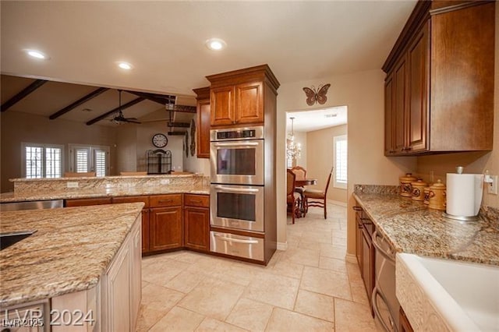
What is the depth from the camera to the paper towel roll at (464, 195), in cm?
134.1
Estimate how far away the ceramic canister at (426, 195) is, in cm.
178.0
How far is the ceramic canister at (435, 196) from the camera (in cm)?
164.2
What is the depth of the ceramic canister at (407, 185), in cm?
219.3
